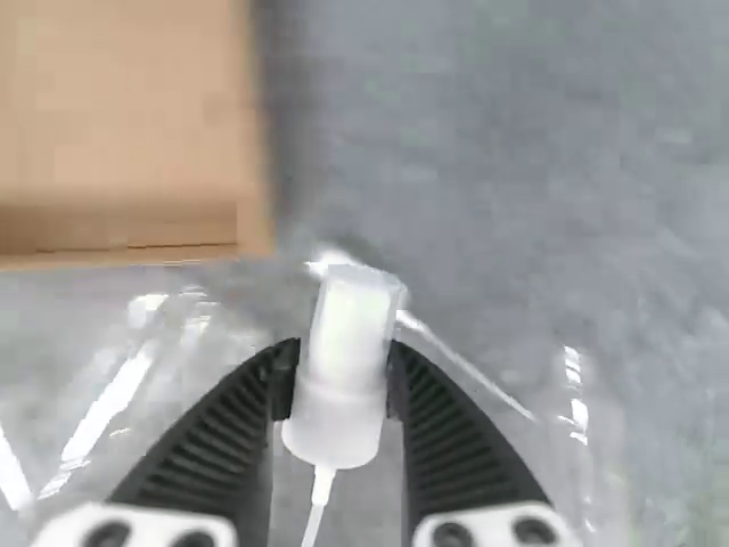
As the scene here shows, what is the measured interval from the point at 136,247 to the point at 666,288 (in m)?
0.258

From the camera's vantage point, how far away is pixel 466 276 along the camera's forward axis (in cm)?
25.0

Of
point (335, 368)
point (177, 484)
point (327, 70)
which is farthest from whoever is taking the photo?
point (327, 70)

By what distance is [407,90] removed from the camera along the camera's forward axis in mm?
234

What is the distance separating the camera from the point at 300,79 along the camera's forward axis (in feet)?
0.756

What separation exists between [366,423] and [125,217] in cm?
16.8

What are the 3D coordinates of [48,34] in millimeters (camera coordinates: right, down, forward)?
(-144, -105, 225)

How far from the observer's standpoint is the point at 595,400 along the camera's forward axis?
0.265 m

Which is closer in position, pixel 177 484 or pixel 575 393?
pixel 177 484

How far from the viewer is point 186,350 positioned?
24.7cm

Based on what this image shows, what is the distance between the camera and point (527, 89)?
0.237 m

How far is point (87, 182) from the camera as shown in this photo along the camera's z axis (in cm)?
23.5

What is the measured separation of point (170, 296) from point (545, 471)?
0.685 ft

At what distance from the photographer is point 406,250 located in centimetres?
24.5

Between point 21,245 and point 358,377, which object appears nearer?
point 358,377

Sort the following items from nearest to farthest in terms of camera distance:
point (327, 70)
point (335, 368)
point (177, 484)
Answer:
point (177, 484) → point (335, 368) → point (327, 70)

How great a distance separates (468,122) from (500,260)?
0.219 feet

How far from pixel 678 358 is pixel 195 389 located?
0.244m

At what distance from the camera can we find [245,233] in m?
0.239

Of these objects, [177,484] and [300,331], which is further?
[300,331]

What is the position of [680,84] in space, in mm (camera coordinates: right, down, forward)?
(144, -89, 243)

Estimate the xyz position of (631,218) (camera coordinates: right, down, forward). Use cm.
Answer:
(12.5, -2.7, 25.1)

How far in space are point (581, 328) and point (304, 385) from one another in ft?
0.582
